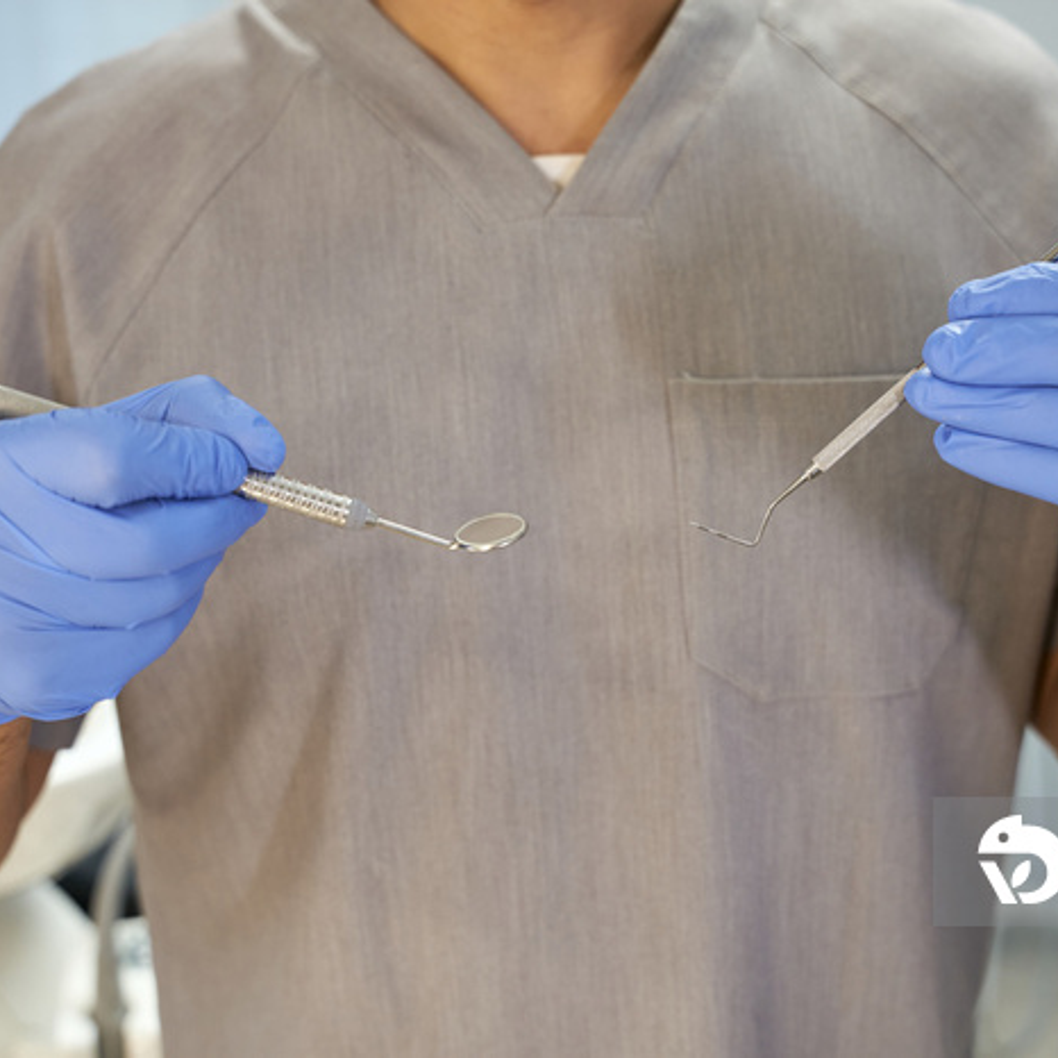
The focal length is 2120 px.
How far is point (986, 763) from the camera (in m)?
0.851
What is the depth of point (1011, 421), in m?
0.702
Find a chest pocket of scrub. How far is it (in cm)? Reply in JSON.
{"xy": [820, 543], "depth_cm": 80.7}
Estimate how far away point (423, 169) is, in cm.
80.5
